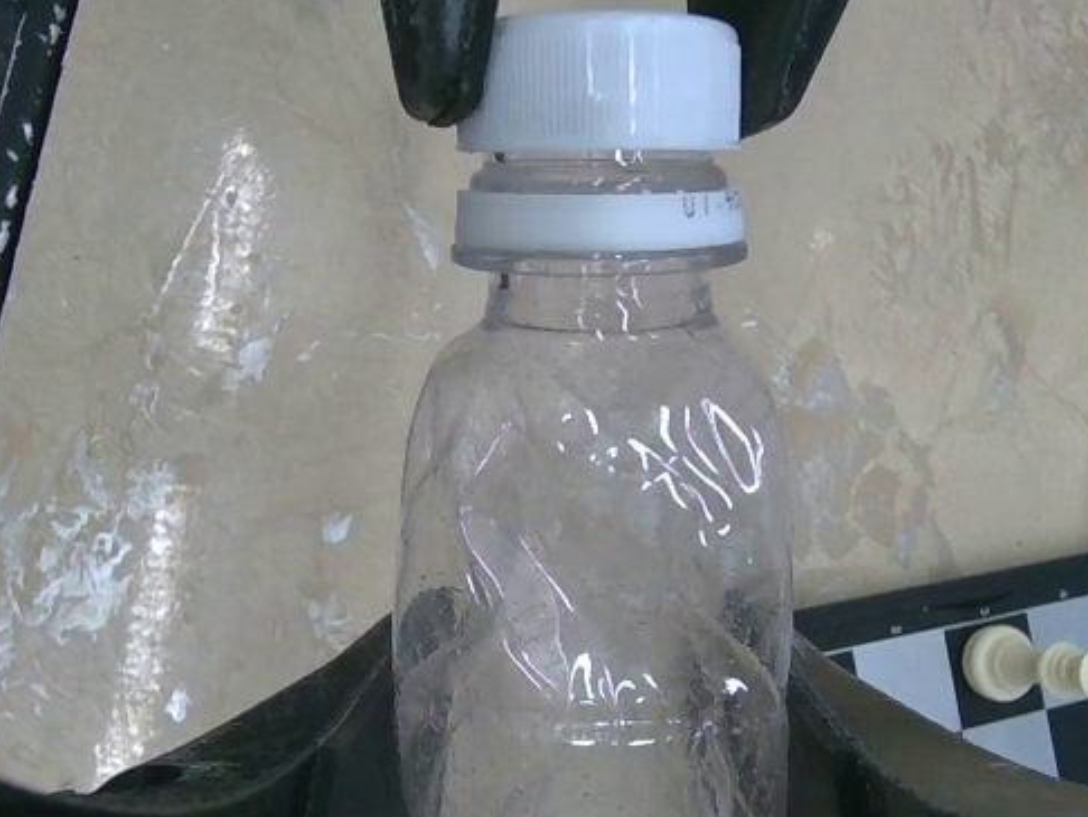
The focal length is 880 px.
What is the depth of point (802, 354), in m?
0.325
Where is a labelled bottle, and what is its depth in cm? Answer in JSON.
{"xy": [596, 594], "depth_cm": 8.7}
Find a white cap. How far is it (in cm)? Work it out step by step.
Location: (607, 79)
Edge pixels: (486, 81), (739, 81)
Size in the image = 739 − 486 = 253 px
Actual size ≈ 2.5 cm
Distance from the camera = focal length × actual size / size in the image = 880 × 2.5 / 253 = 8.7 cm
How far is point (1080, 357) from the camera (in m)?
0.355
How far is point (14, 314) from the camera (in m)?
0.261
